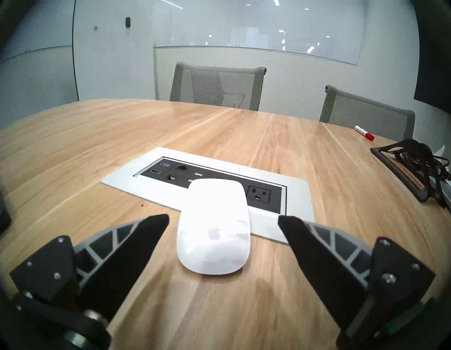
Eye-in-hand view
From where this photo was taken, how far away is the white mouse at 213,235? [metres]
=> 0.126 m
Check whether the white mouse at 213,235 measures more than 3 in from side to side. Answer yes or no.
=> No
